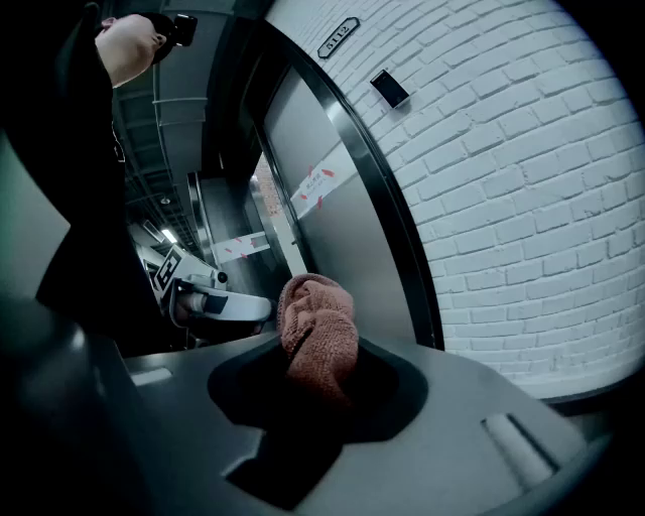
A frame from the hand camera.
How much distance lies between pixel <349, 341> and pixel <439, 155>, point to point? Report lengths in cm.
About 52.1 cm apart.
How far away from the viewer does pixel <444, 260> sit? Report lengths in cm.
Around 40.2 cm.
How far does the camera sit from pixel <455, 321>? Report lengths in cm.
Its depth is about 40.9 cm.
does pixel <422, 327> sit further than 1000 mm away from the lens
no
